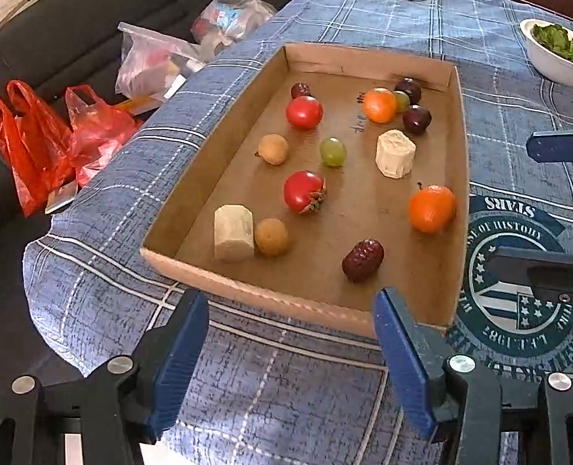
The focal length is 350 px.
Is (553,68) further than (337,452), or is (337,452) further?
(553,68)

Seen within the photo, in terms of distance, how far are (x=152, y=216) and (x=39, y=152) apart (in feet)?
2.597

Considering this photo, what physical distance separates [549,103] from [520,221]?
21.1 cm

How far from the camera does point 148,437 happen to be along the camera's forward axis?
65mm

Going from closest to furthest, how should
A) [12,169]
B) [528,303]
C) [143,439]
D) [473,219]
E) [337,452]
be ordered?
[143,439], [337,452], [528,303], [473,219], [12,169]

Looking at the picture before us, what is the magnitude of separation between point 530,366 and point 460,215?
0.391 ft

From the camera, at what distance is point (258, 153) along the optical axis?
1.040ft

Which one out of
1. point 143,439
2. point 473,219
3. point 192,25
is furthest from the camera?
point 192,25

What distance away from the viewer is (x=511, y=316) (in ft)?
0.671

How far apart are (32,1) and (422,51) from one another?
3.970ft

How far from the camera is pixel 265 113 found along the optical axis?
1.163ft

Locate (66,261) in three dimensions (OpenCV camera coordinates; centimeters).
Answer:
(-17.7, 2.7, 24.4)

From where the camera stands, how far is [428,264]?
236 millimetres

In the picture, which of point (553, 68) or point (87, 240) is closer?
point (87, 240)

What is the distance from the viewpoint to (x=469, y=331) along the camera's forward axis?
0.204 metres

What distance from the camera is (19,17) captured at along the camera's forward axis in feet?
2.321

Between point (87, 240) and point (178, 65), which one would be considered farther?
point (178, 65)

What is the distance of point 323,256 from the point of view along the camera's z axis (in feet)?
0.818

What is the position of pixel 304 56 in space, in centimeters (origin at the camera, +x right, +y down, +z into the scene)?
(2.1, -20.7, 38.1)

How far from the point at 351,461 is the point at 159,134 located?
333mm

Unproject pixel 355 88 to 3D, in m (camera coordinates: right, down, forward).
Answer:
(0.078, -0.160, 0.364)

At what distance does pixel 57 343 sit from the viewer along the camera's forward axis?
232mm

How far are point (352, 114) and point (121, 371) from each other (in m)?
0.322
